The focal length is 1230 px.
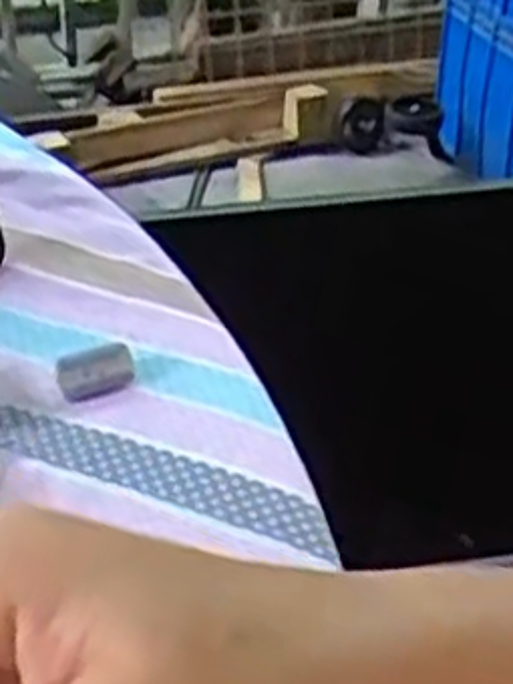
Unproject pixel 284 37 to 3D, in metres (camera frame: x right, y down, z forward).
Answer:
(0.061, -0.681, 2.841)

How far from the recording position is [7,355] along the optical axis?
449 mm

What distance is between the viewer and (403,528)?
121.2 centimetres

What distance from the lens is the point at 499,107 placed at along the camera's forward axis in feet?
7.77

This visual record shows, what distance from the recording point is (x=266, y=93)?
2.61 metres

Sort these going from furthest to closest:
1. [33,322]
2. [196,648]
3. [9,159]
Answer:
[9,159]
[33,322]
[196,648]

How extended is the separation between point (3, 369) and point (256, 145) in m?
2.13

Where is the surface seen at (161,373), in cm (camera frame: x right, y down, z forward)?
(-3.5, 1.2, 44.9)

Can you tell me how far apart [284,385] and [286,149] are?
145.1 cm

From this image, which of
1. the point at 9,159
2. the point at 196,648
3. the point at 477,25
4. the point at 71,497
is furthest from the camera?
the point at 477,25

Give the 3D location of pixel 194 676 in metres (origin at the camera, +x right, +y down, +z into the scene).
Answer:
(-0.011, 0.057, 0.206)

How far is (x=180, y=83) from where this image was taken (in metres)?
2.71

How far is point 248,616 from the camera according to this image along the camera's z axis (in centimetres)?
21.7

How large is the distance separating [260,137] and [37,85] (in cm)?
56.5

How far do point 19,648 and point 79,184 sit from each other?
0.37 meters

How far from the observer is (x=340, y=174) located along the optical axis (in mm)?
2599

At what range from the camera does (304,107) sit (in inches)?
97.94

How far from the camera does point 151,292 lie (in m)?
0.49

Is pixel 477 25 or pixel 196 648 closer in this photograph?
pixel 196 648

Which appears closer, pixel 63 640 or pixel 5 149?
pixel 63 640

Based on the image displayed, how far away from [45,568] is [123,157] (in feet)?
7.65

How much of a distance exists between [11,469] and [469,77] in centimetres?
212.8
